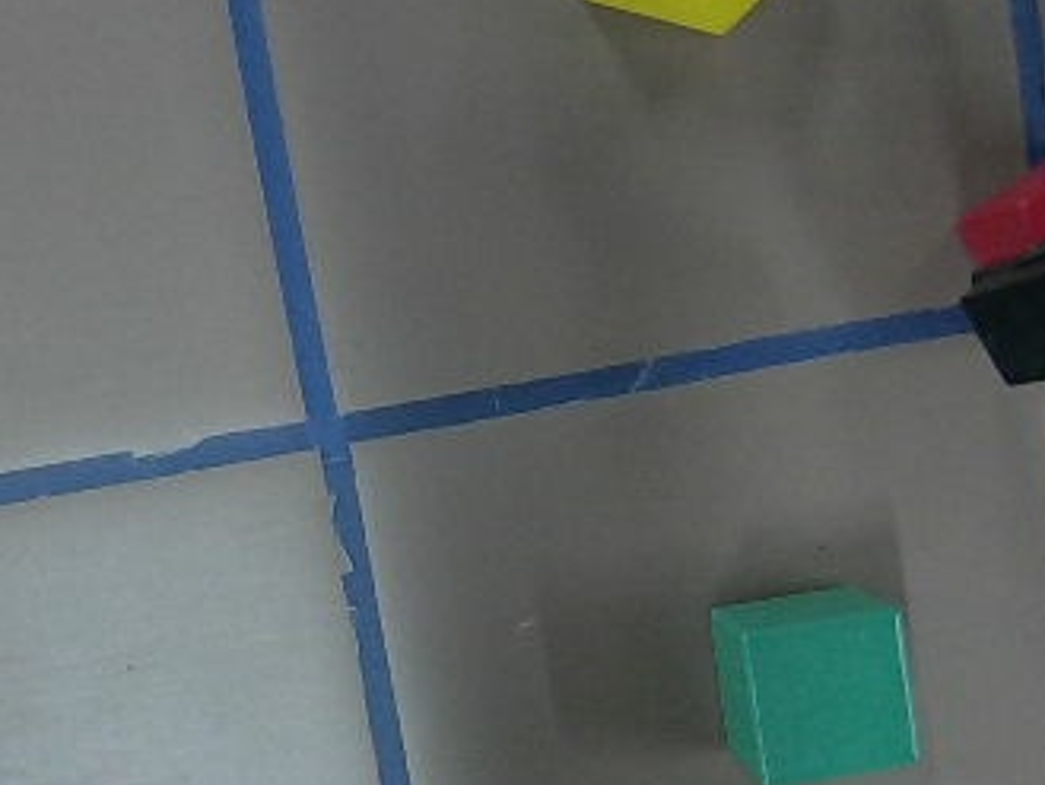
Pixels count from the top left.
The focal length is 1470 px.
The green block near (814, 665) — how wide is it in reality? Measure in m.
0.058 meters
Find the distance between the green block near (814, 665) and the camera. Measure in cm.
44.0 centimeters
